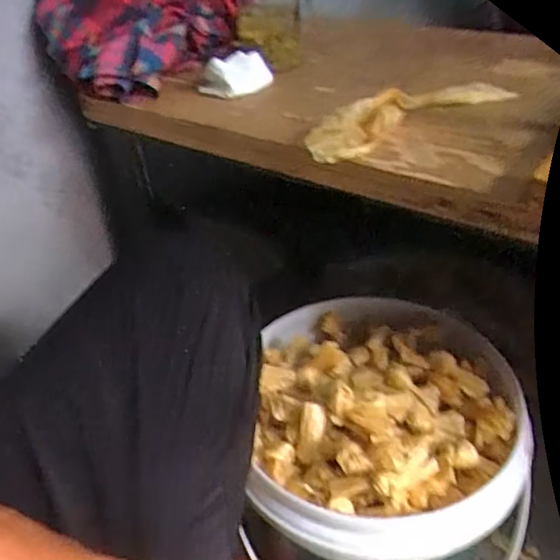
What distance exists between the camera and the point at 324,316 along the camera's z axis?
612mm

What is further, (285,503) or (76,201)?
(76,201)

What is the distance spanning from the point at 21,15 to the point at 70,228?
0.773 feet

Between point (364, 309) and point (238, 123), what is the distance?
234mm

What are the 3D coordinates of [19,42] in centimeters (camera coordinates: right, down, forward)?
(-27.6, -25.2, 60.3)

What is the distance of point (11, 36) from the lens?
59.8 cm

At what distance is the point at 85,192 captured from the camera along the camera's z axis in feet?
2.25

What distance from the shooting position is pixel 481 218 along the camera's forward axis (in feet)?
1.28

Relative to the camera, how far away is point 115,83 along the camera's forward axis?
1.865ft

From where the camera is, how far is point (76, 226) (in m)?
0.69

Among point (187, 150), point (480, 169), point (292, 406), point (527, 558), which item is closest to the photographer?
point (480, 169)

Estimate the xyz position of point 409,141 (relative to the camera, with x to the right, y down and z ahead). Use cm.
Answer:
(10.6, -11.3, 46.4)

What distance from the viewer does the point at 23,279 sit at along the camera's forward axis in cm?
67.8

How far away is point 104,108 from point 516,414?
0.51 meters

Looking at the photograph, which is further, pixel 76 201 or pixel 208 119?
pixel 76 201

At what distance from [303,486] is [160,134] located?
1.185 ft

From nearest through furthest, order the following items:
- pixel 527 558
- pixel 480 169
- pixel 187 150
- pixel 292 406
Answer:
pixel 480 169, pixel 292 406, pixel 187 150, pixel 527 558

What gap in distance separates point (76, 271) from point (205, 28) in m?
0.32

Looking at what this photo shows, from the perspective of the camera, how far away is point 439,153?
446 millimetres

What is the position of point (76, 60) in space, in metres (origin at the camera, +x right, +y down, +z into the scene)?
(-0.210, -0.226, 0.586)

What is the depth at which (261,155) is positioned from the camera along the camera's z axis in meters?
0.50

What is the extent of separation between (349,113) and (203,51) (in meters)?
0.27

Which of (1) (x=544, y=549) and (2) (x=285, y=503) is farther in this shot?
(1) (x=544, y=549)
